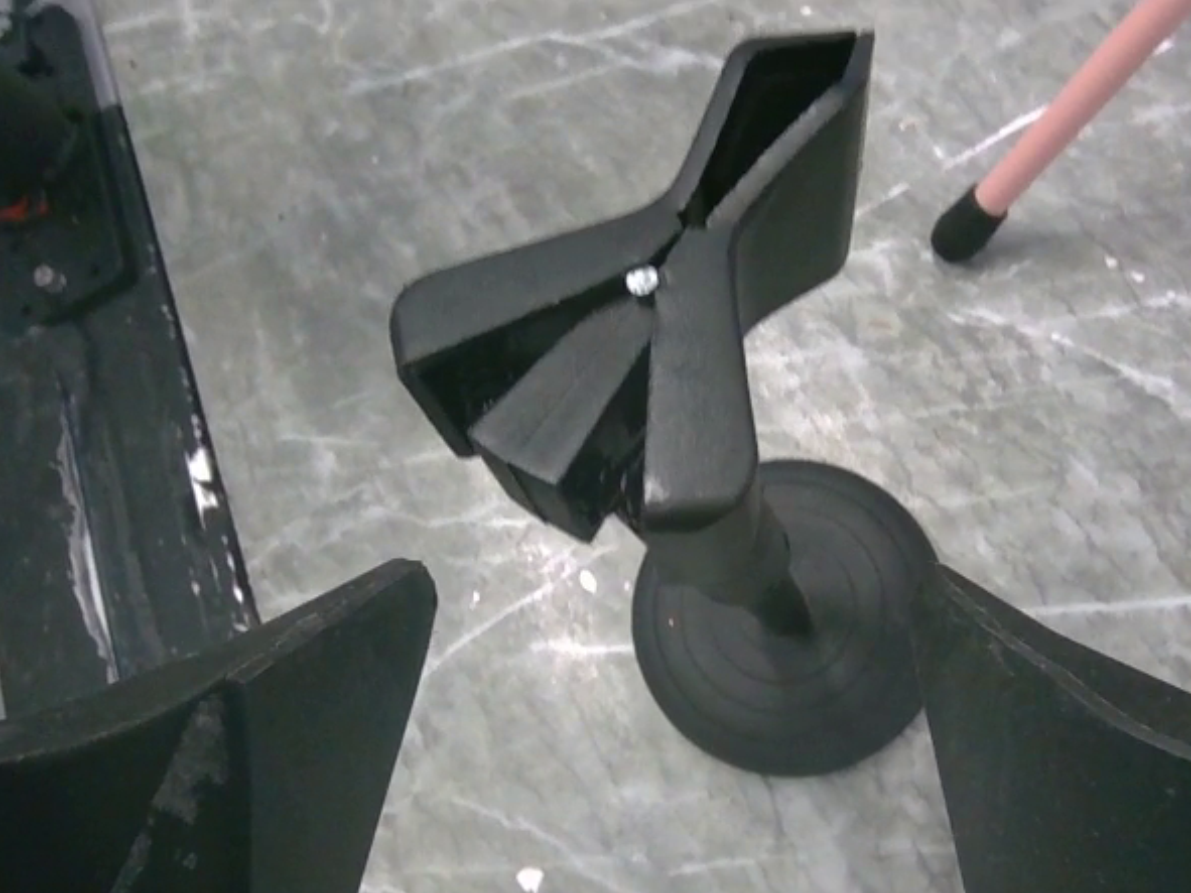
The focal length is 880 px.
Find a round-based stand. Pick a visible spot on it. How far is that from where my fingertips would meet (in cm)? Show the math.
Where the fingertips would meet: pixel (663, 586), depth ≈ 14.9 cm
Round-based stand: pixel (790, 706), depth ≈ 28.9 cm
Ahead = object depth - fingertip depth = 28.9 - 14.9 = 14.0 cm
Right of the fingertips ≈ 3.7 cm
Down from the fingertips ≈ 5.8 cm
Straight-line distance = sqrt(ahead^2 + right^2 + down^2) = sqrt(14.0^2 + 3.7^2 + 5.8^2) = 15.6 cm
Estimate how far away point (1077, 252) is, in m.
0.324
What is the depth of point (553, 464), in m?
0.100
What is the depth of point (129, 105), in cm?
46.1
